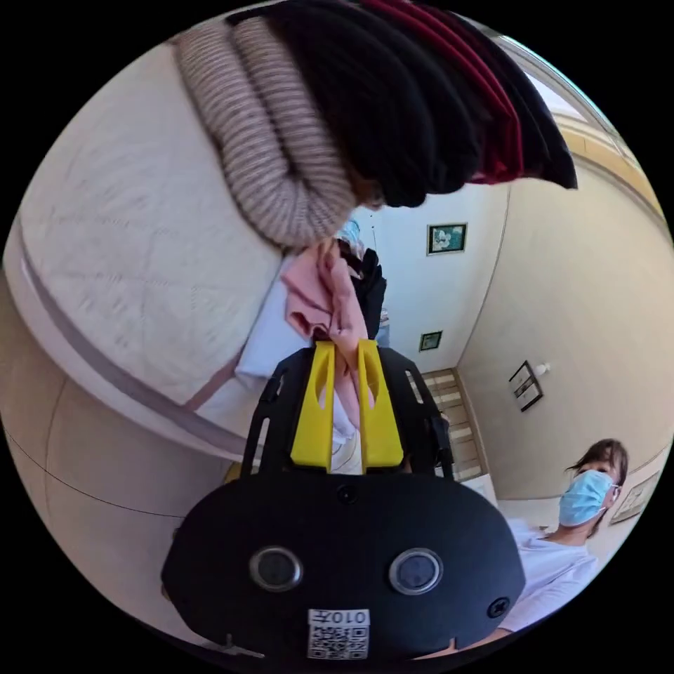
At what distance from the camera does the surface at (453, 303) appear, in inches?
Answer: 105.9 inches from the camera.
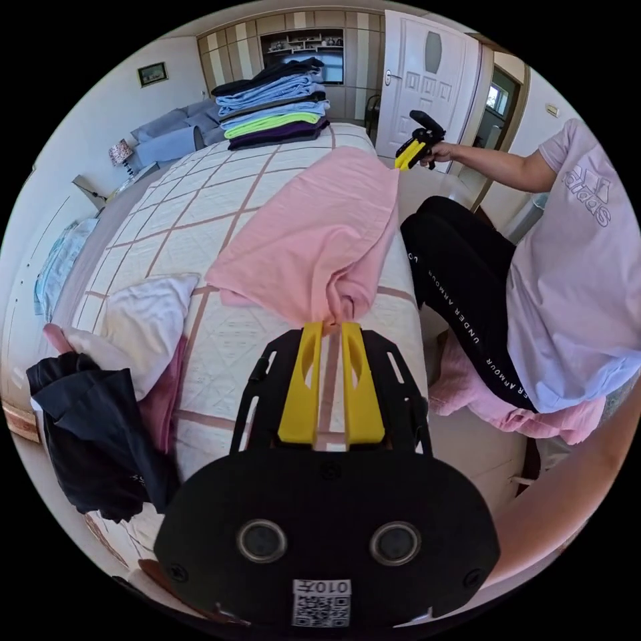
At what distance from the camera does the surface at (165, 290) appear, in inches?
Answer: 8.2 inches from the camera.
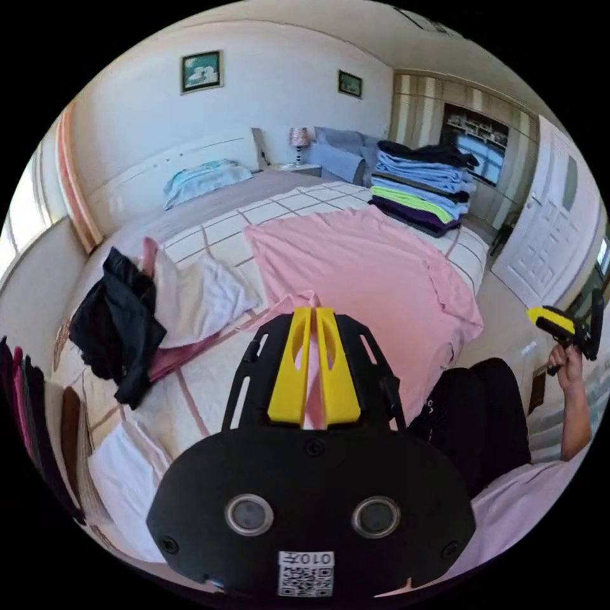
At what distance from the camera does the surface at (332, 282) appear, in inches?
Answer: 14.4 inches from the camera.
